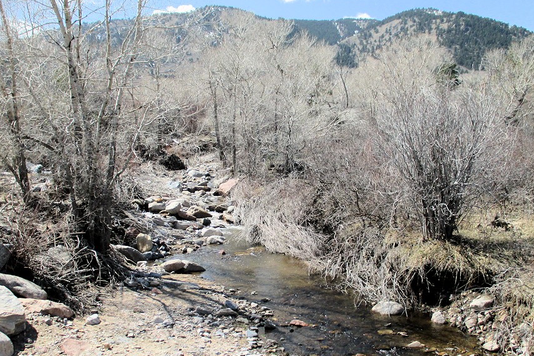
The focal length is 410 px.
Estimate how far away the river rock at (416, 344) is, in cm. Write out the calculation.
Opposite edges: (406, 345), (425, 345)
True size ≈ 28.9 cm
Size in the image = 425 − 406 = 19 px
Distance from the camera = focal length × true size ÷ size in the image = 410 × 28.9 ÷ 19 = 623.6 cm
